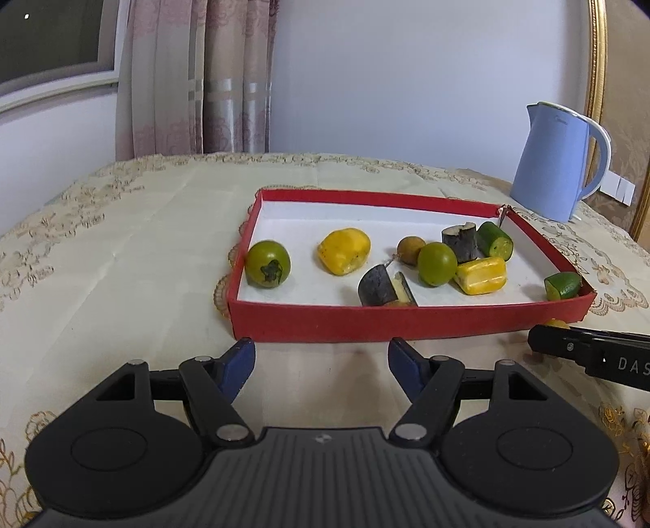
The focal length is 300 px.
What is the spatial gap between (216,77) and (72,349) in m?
0.87

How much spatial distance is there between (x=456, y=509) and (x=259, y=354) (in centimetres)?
15.4

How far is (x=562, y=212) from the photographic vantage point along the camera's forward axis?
18.48 inches

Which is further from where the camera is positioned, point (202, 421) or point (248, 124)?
point (248, 124)

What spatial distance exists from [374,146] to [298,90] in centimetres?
40.7

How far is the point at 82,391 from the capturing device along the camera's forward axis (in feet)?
0.42

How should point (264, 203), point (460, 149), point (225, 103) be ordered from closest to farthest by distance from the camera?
point (264, 203)
point (225, 103)
point (460, 149)

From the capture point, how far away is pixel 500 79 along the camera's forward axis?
821 mm

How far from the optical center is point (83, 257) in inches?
9.48

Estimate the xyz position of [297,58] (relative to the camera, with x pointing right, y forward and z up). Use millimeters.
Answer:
(-108, 1056, 901)

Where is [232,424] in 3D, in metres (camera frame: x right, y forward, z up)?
(-0.021, 0.062, -0.036)

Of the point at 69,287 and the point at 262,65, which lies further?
the point at 262,65

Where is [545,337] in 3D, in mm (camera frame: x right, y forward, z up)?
(148, 159, -44)

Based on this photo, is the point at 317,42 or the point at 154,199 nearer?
the point at 154,199

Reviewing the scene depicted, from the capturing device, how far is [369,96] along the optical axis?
3.475 feet

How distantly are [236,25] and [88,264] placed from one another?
2.781 ft

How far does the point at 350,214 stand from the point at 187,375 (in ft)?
0.92

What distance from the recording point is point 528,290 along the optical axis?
0.832 ft

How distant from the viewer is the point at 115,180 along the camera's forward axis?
1.438ft

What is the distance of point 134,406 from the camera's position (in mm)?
62

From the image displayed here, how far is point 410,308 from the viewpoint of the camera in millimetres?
172

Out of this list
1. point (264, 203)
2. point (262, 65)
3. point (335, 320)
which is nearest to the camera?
point (335, 320)

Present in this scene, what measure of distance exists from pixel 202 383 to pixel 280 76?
1365mm
